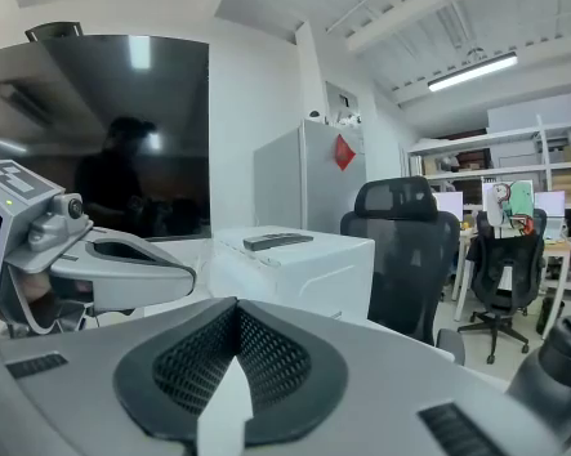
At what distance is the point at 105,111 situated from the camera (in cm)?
35.4

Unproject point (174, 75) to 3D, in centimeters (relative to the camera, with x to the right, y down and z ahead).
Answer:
(-34.8, -50.8, 45.7)

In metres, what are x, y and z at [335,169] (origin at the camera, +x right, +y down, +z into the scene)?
(0.274, -0.304, 1.017)

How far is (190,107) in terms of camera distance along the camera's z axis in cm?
50.5

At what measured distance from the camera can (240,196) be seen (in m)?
1.293

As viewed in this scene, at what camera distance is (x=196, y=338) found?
73mm

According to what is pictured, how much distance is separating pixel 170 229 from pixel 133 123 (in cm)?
35.5

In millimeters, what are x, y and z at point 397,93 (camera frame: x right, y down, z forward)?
(2005, -2154, 2725)

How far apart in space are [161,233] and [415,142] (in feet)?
14.363

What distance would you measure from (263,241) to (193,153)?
0.377m

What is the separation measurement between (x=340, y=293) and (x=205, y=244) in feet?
1.428

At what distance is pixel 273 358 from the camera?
0.081 metres

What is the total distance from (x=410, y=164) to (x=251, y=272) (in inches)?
129.15

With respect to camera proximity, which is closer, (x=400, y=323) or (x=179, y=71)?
(x=179, y=71)

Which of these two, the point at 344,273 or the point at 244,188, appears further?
the point at 244,188

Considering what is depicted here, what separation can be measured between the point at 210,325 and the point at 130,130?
2.046 ft

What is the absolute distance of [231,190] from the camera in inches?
49.19

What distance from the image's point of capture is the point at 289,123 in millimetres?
1490

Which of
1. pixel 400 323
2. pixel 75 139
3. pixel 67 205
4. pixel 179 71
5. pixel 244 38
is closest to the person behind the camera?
pixel 67 205

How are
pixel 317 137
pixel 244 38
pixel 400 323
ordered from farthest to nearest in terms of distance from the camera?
1. pixel 244 38
2. pixel 317 137
3. pixel 400 323

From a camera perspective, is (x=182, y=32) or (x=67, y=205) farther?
(x=182, y=32)

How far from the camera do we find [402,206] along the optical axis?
2.649ft

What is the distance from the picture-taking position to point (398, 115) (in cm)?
293.5
